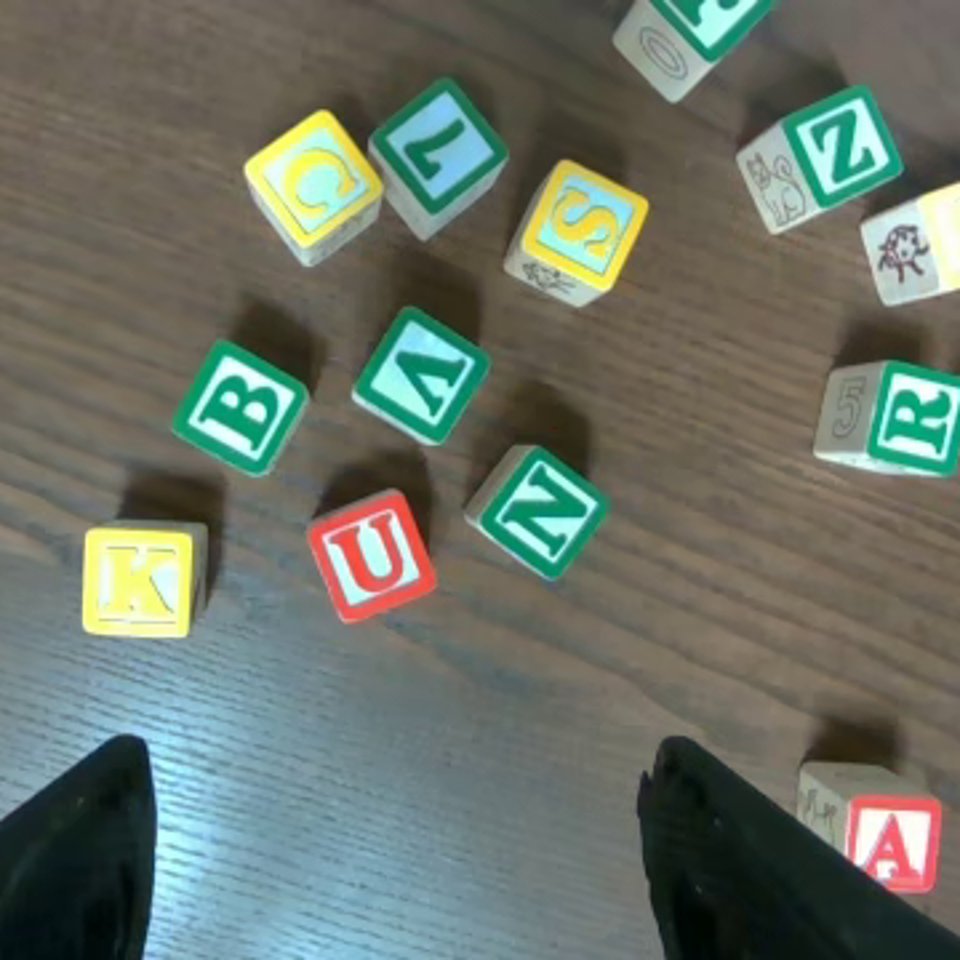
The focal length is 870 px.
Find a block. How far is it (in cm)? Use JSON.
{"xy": [313, 177], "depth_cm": 24.4}
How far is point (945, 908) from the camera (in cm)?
29.7
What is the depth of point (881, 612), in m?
0.29
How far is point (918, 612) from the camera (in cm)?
29.2
